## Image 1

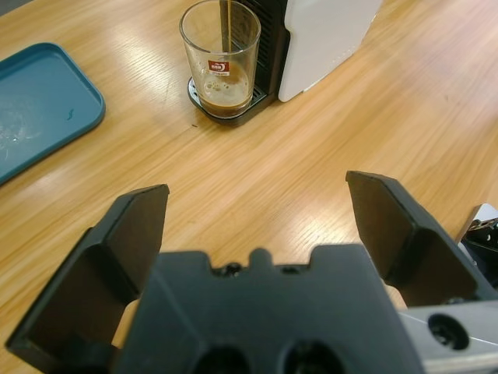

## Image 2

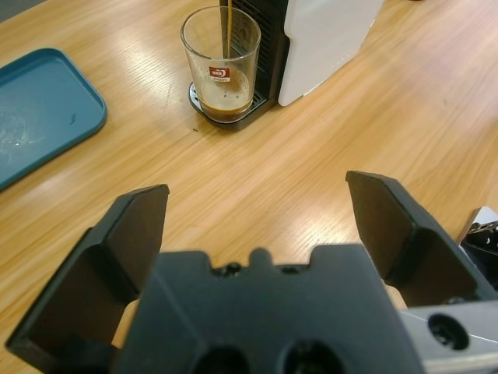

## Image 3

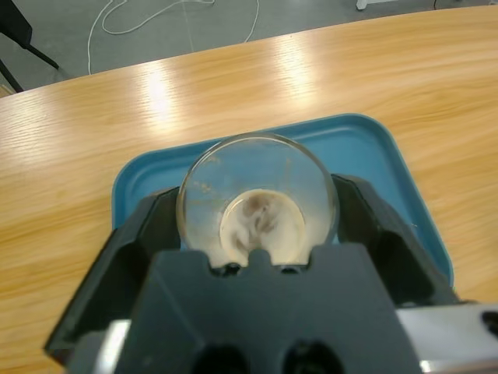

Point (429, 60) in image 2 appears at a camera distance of 15.2 inches.
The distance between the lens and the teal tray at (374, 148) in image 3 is 8.1 inches.
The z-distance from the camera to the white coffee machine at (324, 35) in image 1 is 10.1 inches.
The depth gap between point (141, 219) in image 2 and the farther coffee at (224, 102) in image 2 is 6.2 inches.
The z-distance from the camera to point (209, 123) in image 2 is 12.0 inches.
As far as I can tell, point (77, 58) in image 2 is 12.7 inches from the camera.
